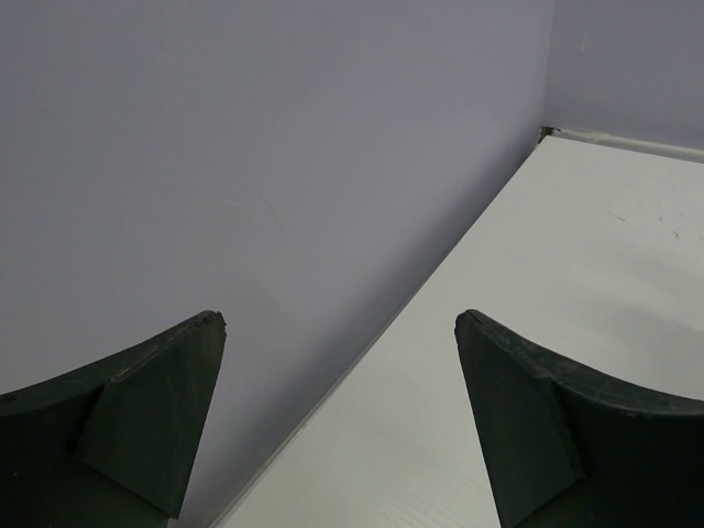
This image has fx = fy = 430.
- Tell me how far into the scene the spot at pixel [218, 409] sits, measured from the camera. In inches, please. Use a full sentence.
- Relative to the camera, the spot at pixel [218, 409] sits at a depth of 12.1 in.
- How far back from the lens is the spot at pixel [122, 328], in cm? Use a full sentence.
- The spot at pixel [122, 328] is at a depth of 23.0 cm.
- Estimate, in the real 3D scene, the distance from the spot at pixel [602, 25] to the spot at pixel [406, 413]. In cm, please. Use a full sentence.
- The distance separating the spot at pixel [602, 25] and the spot at pixel [406, 413] is roughly 50.0 cm.
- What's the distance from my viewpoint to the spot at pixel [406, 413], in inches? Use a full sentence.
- Seen from the camera, the spot at pixel [406, 413] lies at a depth of 13.2 in.
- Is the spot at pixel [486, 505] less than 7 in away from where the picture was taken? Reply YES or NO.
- NO.
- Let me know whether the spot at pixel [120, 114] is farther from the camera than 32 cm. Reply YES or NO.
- NO.
